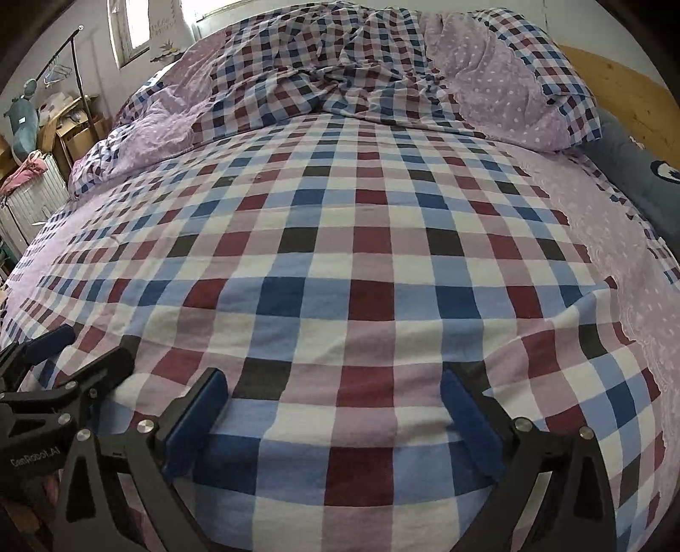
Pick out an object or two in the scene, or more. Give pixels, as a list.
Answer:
- dark blue cushion (638, 169)
- pillow (510, 85)
- white radiator (25, 212)

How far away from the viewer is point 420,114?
0.37m

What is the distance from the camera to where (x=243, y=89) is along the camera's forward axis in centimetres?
40.5

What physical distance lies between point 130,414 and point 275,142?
13.91 inches

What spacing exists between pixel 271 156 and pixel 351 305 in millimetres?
231

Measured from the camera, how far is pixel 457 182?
0.22 m

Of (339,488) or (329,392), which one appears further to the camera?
(329,392)

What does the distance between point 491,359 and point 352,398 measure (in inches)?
2.86

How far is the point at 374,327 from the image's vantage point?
0.13m

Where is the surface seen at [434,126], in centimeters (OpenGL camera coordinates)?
(16.1, 27.3, -33.9)

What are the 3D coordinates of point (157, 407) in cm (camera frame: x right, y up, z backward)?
(-9.0, -5.7, -10.1)

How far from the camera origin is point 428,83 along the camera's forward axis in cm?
38.1

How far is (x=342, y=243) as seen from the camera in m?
0.17

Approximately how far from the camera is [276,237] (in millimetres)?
176

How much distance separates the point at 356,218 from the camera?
0.18m

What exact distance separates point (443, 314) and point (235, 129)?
0.49m

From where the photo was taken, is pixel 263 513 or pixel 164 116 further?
pixel 164 116

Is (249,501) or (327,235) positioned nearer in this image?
(249,501)
